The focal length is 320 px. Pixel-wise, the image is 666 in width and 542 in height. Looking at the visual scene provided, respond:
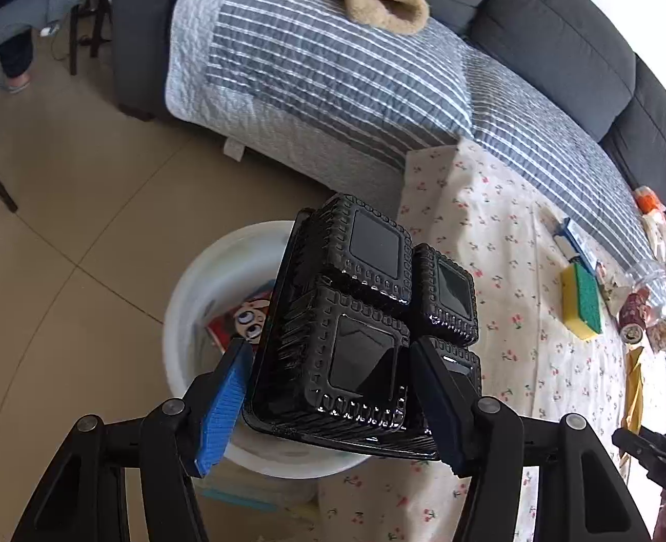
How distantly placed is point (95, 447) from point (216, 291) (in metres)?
0.215

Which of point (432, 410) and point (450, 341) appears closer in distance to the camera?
point (432, 410)

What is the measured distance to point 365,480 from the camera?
22.7 centimetres

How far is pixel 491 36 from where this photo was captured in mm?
597

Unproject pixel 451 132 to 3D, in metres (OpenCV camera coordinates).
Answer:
(0.176, -0.205, 0.413)

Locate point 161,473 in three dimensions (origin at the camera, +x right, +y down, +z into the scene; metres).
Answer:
(-0.036, 0.042, 0.048)

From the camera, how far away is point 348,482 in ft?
0.771

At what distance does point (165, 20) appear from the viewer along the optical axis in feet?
1.250

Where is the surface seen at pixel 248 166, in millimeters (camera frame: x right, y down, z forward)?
(-186, -228, 648)

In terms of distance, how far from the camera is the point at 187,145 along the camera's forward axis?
0.625 meters

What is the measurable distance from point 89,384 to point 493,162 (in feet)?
2.310

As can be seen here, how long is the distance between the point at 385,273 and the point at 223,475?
1.064ft

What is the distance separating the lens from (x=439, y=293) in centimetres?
11.5

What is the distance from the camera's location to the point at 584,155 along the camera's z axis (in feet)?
1.676

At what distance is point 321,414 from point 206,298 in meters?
0.202

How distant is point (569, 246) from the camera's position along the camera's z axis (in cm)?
35.4

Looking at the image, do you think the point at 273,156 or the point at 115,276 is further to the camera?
the point at 273,156

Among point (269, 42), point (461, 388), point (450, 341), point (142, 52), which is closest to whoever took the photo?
point (461, 388)

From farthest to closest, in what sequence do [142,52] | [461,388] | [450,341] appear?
1. [142,52]
2. [450,341]
3. [461,388]

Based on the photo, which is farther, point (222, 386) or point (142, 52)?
point (142, 52)

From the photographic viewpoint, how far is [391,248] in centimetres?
11.4

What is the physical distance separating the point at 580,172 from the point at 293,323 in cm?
61.6

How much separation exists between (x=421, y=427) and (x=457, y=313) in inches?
1.80
